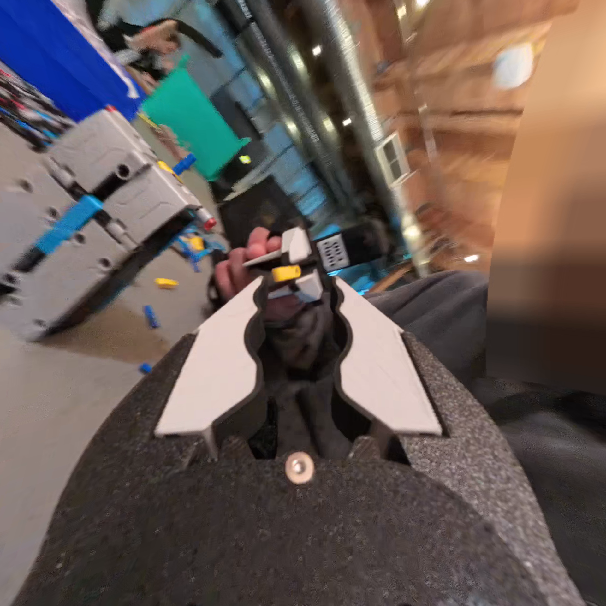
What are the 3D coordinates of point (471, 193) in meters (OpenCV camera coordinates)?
(2.555, -1.660, 3.858)

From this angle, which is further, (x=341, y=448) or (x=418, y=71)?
(x=418, y=71)

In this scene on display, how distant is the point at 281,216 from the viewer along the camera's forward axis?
1.544 m

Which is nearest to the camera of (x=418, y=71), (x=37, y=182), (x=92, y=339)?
(x=37, y=182)

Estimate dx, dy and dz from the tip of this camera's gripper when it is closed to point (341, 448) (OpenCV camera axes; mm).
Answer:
(48, 196, 164)

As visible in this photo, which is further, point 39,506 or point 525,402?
point 525,402

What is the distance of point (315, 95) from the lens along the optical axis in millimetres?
4814

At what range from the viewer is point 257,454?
0.205 metres

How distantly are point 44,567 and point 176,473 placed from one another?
22 millimetres

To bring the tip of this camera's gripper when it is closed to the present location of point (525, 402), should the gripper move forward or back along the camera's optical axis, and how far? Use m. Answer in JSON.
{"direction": "forward", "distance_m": 0.088}

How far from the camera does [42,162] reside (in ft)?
0.395

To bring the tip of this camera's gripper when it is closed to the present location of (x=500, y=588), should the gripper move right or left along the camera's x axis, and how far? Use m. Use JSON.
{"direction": "right", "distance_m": 0.030}

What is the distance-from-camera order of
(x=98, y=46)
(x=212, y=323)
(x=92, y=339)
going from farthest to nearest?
(x=98, y=46), (x=92, y=339), (x=212, y=323)

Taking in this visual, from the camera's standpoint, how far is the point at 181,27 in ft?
3.886

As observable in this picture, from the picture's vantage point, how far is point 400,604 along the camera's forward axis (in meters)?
0.037

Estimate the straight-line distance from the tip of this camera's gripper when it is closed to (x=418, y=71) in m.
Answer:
3.974

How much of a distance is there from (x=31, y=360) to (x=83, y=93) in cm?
44.4

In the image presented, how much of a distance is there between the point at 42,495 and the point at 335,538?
13.0cm

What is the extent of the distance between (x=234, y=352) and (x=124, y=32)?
3646 mm

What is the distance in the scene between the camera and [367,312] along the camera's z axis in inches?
4.07

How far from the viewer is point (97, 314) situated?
0.184m

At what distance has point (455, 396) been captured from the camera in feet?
0.231

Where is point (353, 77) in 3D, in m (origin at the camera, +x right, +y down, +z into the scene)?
(0.618, -2.735, 3.084)

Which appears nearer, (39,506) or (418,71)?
(39,506)

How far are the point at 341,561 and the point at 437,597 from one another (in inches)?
0.56

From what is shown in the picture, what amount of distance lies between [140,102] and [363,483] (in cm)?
75.3

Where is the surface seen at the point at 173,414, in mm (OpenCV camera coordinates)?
(-33, 29, 65)
